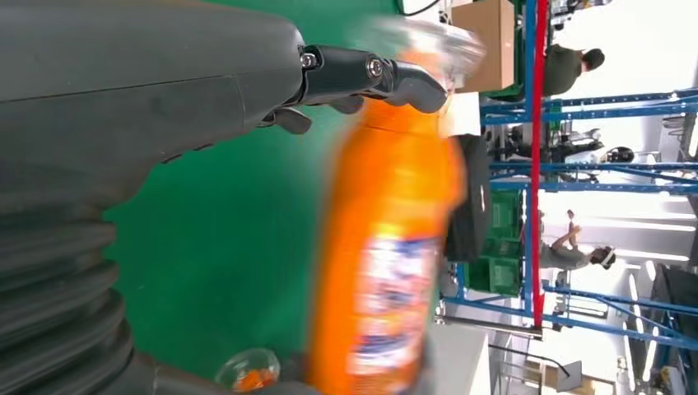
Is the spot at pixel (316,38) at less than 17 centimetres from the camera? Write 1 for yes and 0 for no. 0
